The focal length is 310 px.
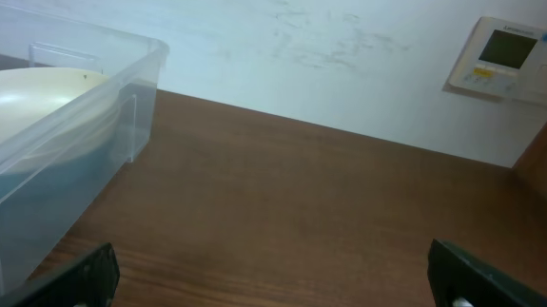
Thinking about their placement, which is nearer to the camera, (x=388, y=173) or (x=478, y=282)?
(x=478, y=282)

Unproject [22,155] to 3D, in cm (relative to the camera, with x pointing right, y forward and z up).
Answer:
(-15.6, 18.6, -0.1)

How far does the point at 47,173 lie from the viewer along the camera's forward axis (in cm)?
22.1

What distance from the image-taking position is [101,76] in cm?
38.2

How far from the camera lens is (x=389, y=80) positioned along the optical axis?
1.950 ft

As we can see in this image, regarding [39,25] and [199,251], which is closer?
[199,251]

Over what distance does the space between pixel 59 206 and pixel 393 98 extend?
570mm

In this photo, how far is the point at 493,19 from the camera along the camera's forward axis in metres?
0.534

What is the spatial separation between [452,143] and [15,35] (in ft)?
2.544

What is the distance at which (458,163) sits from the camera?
0.640 meters

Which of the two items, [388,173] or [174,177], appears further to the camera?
[388,173]

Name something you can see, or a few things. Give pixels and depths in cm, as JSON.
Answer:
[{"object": "container", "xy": [79, 119], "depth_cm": 23.8}, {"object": "small control panel", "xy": [506, 57], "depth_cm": 56.4}]

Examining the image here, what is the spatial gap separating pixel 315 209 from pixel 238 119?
25.2cm

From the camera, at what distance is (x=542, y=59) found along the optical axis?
1.856 ft

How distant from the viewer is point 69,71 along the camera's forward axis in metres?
0.381

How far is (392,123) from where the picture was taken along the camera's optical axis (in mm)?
637

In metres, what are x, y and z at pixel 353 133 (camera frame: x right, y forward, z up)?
(0.166, 0.647, 0.042)

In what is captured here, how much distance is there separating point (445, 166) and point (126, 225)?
57.9cm
